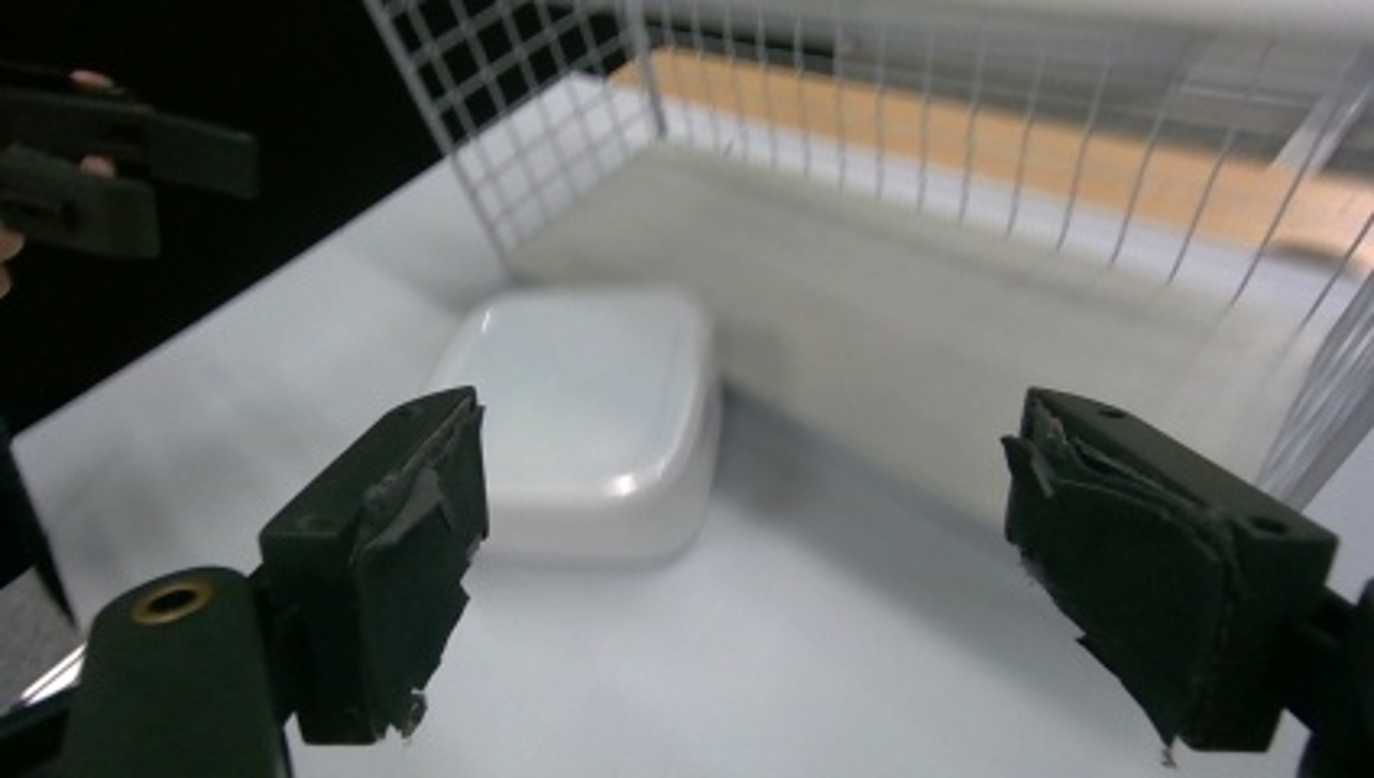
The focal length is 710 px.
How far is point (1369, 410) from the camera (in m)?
0.202
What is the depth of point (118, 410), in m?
0.453
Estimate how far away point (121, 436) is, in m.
0.434
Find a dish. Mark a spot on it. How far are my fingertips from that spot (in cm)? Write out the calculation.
Where the fingertips would meet: at (741, 429), depth: about 11.2 cm
Dish: at (588, 416), depth: about 27.8 cm
Forward = object depth - fingertip depth = 27.8 - 11.2 = 16.6 cm
Right of the fingertips: about -4.7 cm
Down from the fingertips: about 0.5 cm
Total distance = sqrt(forward^2 + right^2 + down^2) = sqrt(16.6^2 + (-4.7)^2 + 0.5^2) = 17.3 cm
